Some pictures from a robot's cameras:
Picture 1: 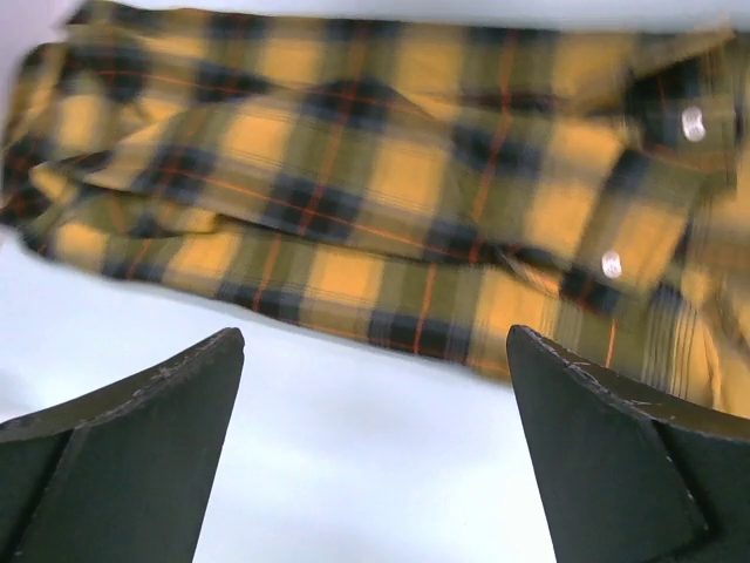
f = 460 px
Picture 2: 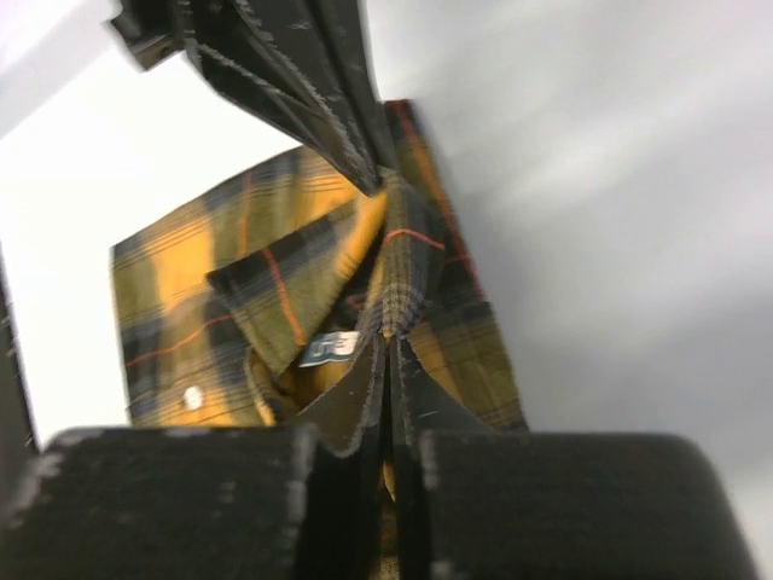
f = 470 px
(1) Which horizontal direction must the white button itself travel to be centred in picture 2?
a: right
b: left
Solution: a: right
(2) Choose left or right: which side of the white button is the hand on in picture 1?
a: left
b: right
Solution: a: left
